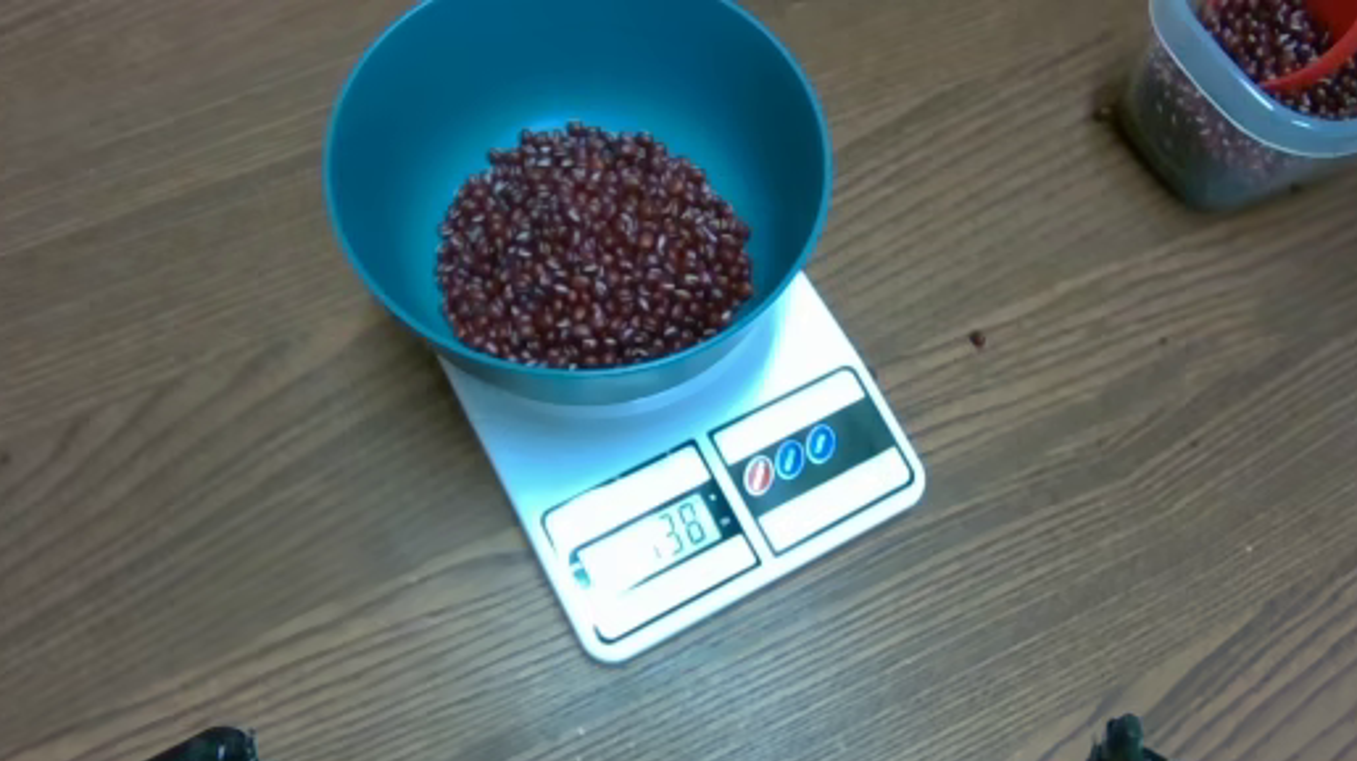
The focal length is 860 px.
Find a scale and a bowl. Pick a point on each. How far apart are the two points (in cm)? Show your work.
Scale: at (694, 488), depth ≈ 33.2 cm
Bowl: at (478, 69), depth ≈ 32.6 cm
Offset across the image ≈ 18.0 cm
Depth offset = 33.2 − 32.6 = 0.6 cm
Distance = √(offset across the image² + depth offset²) = √(18.0² + 0.6²) = 18.0 cm
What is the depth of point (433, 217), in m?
0.335
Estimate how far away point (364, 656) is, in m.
0.323
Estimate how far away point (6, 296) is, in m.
0.366
